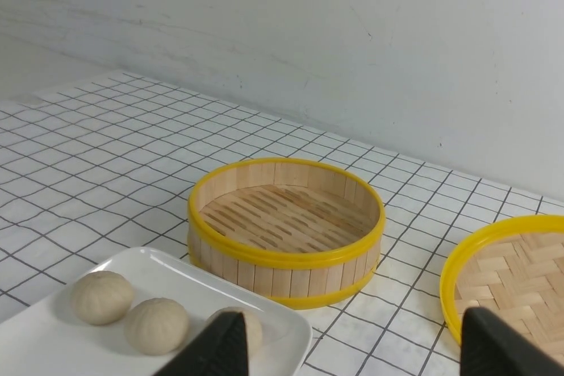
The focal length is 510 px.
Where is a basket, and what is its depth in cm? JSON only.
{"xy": [276, 273], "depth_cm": 49.7}
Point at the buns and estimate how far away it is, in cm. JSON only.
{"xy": [101, 296], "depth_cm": 46.0}
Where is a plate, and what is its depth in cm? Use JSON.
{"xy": [43, 363], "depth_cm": 42.8}
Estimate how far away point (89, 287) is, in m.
0.461
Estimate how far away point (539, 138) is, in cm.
75.7
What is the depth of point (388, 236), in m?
0.652
